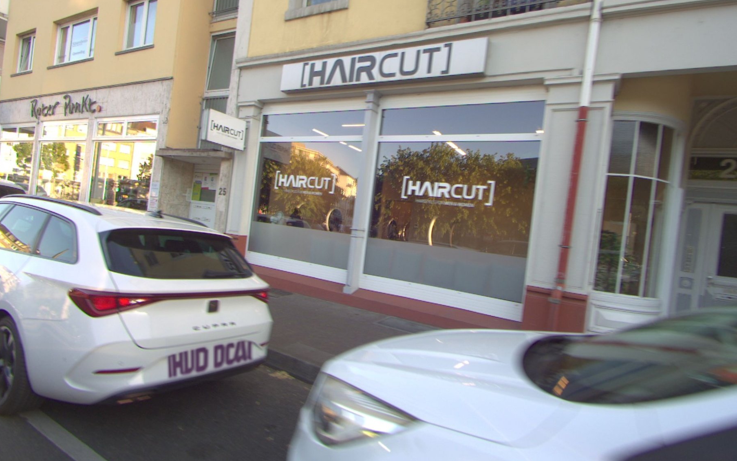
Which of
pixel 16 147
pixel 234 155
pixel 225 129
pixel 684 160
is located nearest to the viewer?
pixel 684 160

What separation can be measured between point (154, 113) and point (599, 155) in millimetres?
9940

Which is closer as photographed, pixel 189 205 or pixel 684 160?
pixel 684 160

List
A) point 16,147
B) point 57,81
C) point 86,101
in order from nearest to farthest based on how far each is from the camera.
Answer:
point 86,101, point 57,81, point 16,147

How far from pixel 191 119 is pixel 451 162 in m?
7.15

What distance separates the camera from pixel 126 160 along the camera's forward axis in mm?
23605

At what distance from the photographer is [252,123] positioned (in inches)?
337

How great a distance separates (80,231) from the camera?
9.27 feet

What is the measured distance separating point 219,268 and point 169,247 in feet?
1.30

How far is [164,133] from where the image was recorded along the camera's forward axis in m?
10.1

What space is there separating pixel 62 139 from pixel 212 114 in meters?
8.49

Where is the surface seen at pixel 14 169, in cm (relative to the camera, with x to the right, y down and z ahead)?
(-1414, -232, 1607)

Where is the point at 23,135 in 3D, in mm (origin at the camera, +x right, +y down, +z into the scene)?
(-13911, -3683, 16245)

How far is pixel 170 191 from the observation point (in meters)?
10.2

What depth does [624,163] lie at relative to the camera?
9079mm

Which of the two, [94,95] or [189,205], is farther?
[94,95]

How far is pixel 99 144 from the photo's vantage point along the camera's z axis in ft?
39.3

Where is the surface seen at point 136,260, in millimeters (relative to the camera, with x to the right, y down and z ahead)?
(-1536, 190, 2662)

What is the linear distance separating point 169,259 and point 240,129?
6040 millimetres

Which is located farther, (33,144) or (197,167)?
(33,144)

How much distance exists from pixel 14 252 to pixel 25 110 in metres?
15.5

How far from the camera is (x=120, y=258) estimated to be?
260 centimetres

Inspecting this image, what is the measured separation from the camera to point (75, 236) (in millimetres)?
2769
